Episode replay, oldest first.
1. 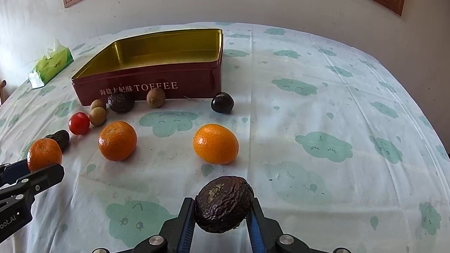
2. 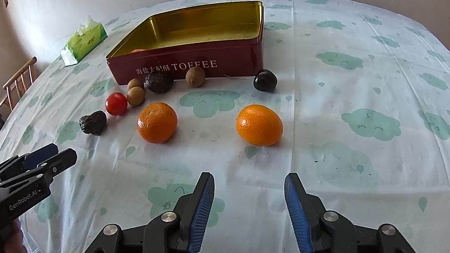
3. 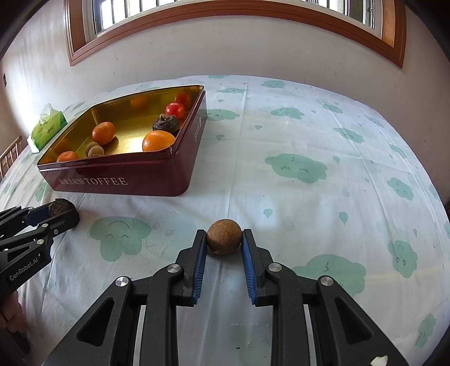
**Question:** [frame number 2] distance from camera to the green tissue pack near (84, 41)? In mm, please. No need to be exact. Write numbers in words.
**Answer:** three hundred seventy-four millimetres

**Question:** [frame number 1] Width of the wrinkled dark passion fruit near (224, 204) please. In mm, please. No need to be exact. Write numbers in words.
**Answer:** thirty-two millimetres

